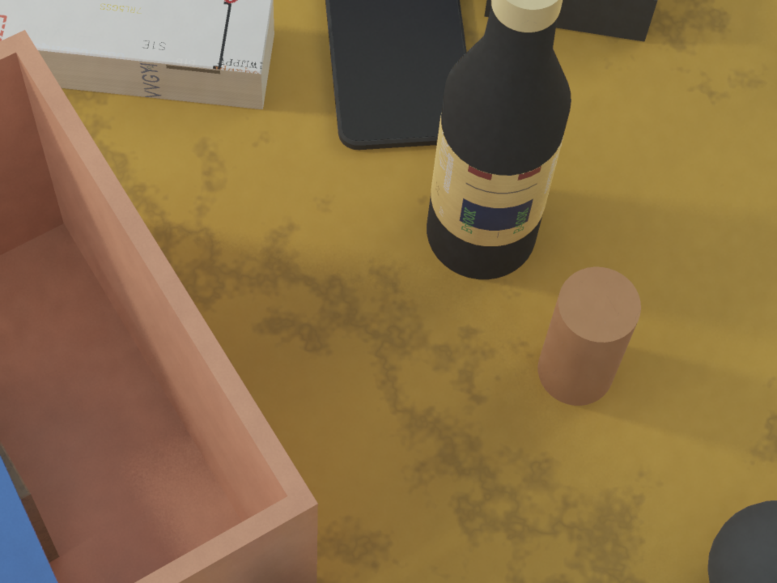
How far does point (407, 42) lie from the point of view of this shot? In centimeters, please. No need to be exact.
98
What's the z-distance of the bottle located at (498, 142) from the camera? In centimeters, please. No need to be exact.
80
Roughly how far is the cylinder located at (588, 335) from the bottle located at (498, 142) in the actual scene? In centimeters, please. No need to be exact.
10
